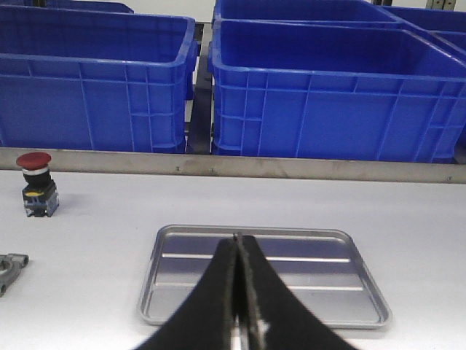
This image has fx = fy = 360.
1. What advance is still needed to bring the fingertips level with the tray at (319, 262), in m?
That'd be 0.248 m.
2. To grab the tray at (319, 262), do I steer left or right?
It's right for the tray at (319, 262).
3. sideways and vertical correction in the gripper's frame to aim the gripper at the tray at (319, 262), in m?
It's 0.096 m right and 0.175 m down.
